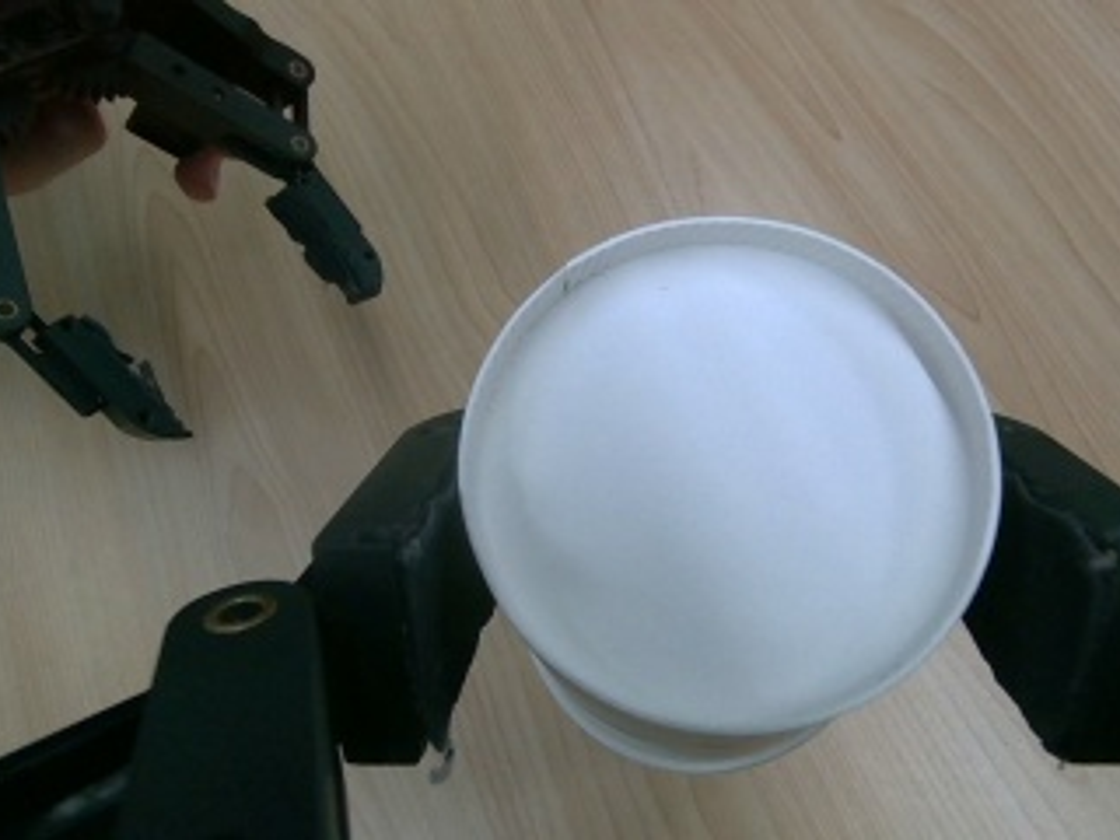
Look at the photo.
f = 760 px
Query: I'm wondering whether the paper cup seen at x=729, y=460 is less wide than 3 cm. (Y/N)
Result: N
